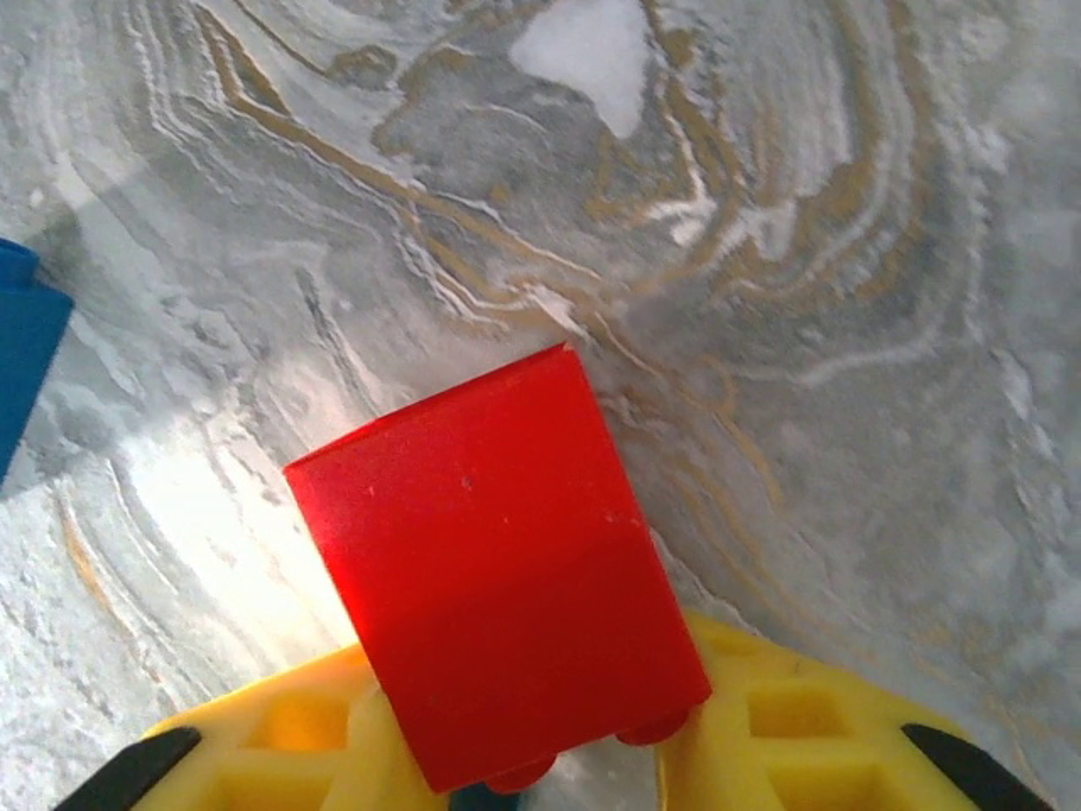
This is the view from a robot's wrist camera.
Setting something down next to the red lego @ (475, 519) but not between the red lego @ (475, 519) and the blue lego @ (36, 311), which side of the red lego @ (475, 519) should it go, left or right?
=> right
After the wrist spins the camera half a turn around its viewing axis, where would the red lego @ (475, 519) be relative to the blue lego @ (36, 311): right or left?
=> left
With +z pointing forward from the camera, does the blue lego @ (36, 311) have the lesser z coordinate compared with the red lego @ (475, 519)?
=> no
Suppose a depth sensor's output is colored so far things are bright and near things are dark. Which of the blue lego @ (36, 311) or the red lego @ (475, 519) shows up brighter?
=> the blue lego
